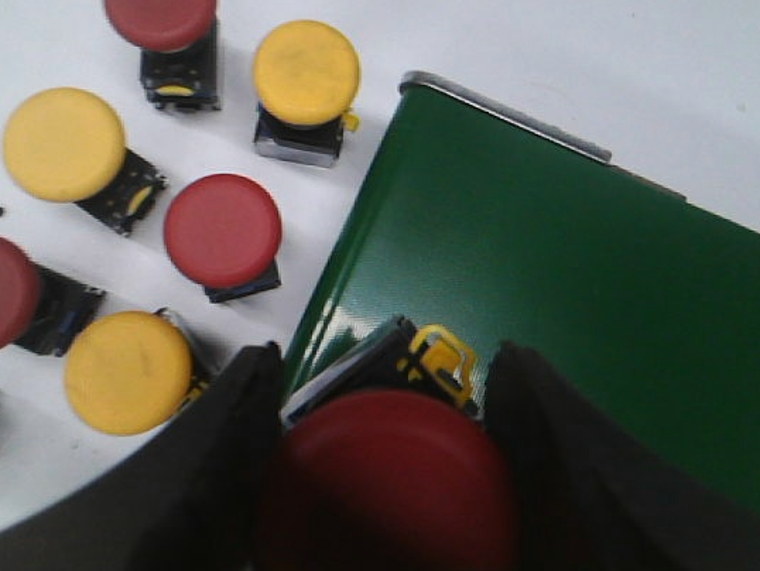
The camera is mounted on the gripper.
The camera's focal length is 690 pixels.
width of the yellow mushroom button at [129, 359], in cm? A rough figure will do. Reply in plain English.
I'd say 4 cm.
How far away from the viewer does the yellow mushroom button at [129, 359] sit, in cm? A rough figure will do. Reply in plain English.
Roughly 22 cm from the viewpoint.
